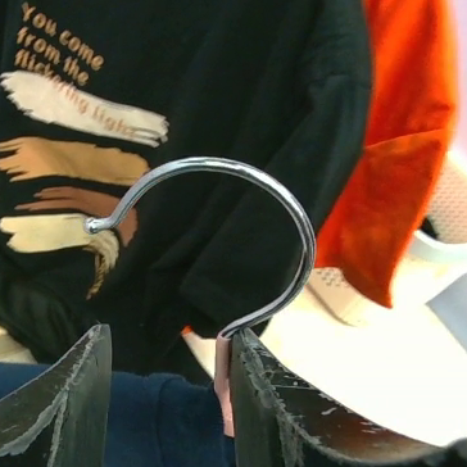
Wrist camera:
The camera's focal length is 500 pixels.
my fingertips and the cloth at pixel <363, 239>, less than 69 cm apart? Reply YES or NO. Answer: YES
